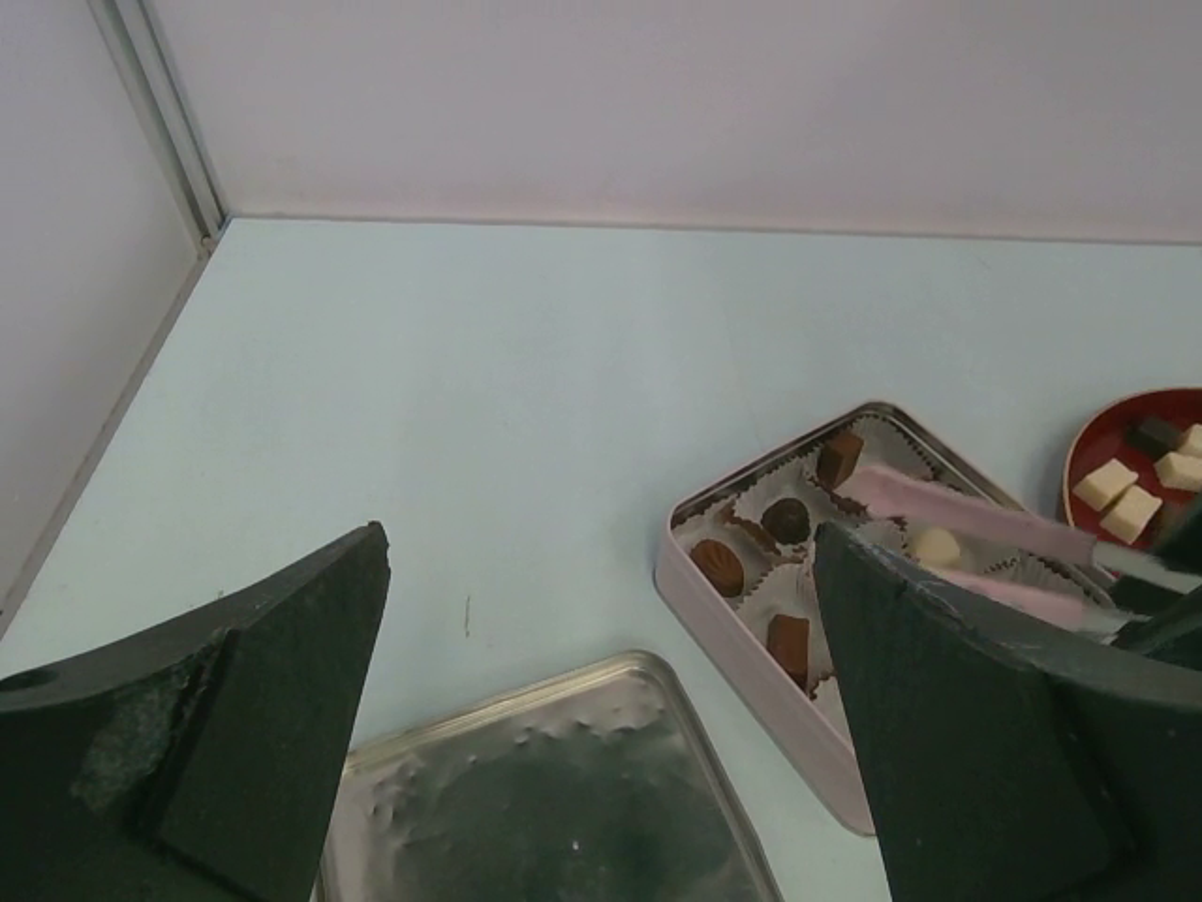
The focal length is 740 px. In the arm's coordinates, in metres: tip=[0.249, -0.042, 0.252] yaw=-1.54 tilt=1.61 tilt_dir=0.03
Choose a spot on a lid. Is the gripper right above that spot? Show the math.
Lid: at (545, 808)
Spot straight below the gripper: (582, 852)
Offset right in the image ≈ -0.017 m
Offset up in the image ≈ 0.019 m
Image right, in the arm's axes = (cos(yaw), sin(yaw)) = (cos(-1.54), sin(-1.54)) = (0.031, -1.000)
Image up, in the arm's axes = (-sin(yaw), cos(yaw)) = (1.000, 0.031)
Move = offset right · image right + offset up · image up = -0.017 · (0.031, -1.000) + 0.019 · (1.000, 0.031) = (0.018, 0.018) m
Goal = tip + move = (0.249, -0.042) + (0.018, 0.018) = (0.267, -0.024) m
Distance to move = √(0.018² + 0.018²) = 0.025 m
Lined up (within 0.02 m)? 0.025 ≥ 0.02, so no
